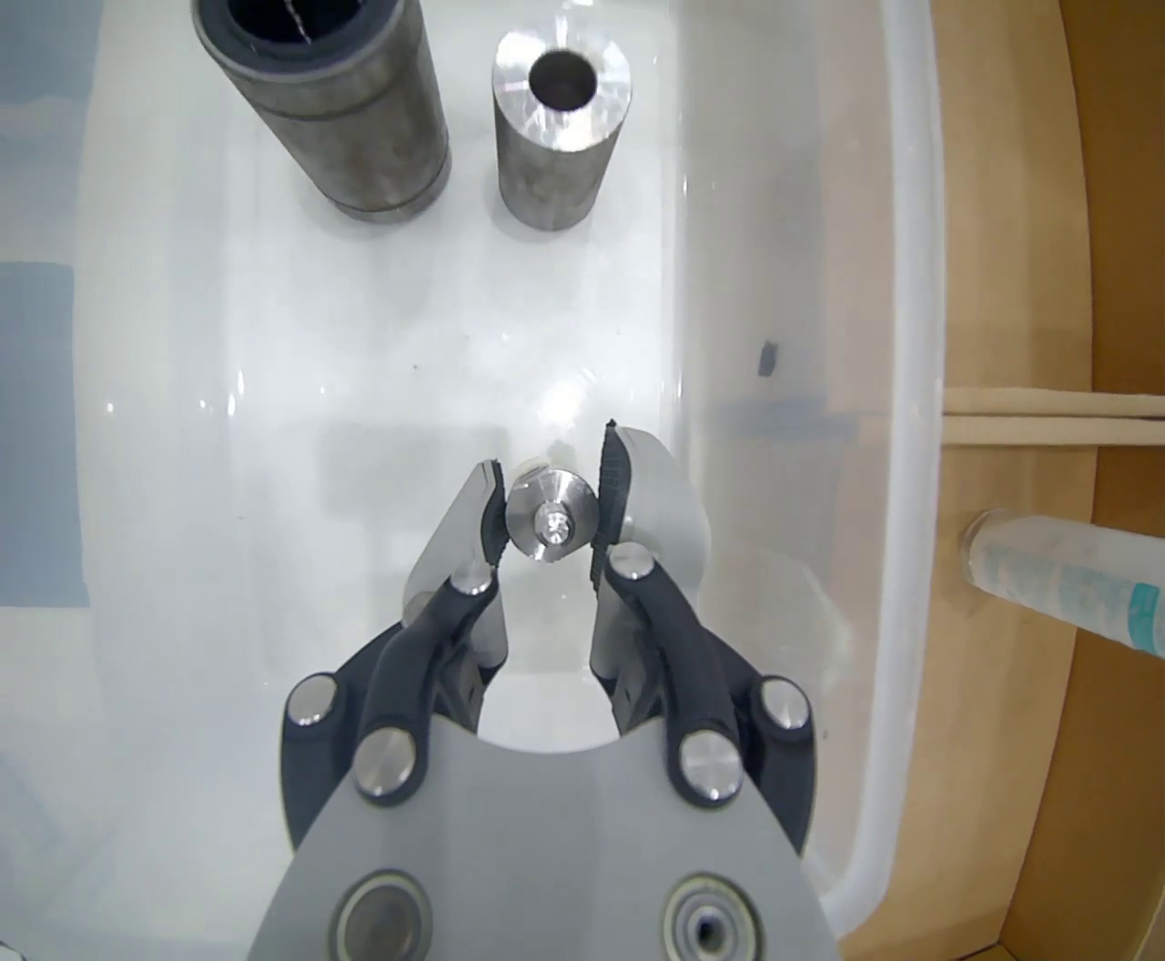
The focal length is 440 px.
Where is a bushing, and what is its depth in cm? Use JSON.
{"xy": [561, 136], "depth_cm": 11.4}
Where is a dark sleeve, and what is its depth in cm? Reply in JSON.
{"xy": [329, 107], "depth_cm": 9.9}
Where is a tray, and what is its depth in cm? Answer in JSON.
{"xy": [912, 271], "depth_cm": 7.8}
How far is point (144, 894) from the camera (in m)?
0.169
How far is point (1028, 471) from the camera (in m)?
0.194
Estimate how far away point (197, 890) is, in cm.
17.2
